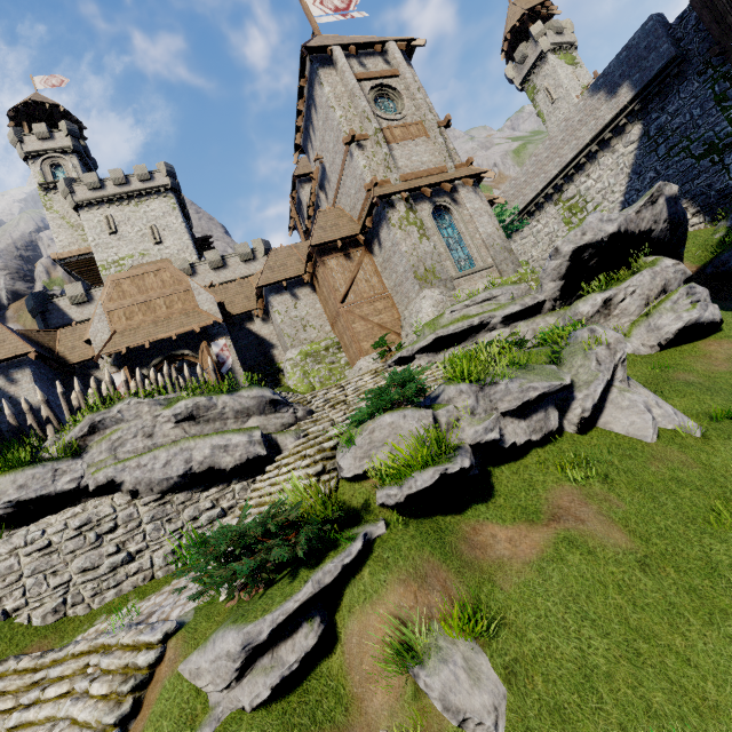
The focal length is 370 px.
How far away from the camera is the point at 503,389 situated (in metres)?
7.85

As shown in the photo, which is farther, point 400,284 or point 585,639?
point 400,284

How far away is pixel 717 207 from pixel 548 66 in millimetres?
40724

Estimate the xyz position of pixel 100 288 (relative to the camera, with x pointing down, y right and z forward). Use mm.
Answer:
(-7007, -24135, 33219)

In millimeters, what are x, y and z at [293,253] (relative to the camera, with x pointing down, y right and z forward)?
(-7315, -4716, 23766)

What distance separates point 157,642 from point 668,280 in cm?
1762

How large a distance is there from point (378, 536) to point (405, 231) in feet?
49.4

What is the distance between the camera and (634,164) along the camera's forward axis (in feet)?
72.8

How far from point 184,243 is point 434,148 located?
108ft

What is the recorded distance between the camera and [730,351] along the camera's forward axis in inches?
456

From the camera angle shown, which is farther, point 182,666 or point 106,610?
point 106,610

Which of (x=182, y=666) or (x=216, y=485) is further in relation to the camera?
(x=216, y=485)

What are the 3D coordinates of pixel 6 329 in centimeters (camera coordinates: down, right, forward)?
(-185, -1850, 1883)

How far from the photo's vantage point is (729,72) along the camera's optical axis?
1744 centimetres

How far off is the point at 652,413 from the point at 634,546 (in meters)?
3.34

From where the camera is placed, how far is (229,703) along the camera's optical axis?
4.96 m

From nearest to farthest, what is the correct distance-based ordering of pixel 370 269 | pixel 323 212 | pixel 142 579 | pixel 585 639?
pixel 585 639 → pixel 142 579 → pixel 370 269 → pixel 323 212

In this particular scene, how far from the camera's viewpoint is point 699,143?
19.2m

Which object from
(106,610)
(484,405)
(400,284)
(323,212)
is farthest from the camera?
(323,212)

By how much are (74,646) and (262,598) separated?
539 centimetres

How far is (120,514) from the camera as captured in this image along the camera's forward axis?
1030 cm

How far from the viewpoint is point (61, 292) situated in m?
73.8

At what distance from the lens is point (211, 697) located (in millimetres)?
5133
